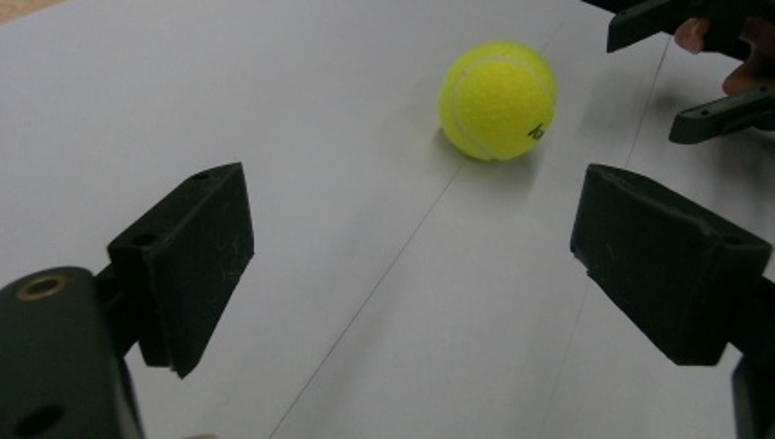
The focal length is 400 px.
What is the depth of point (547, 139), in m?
0.27
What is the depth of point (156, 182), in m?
0.21
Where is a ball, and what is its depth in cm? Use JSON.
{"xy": [498, 101], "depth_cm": 20.2}
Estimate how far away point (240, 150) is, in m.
0.23
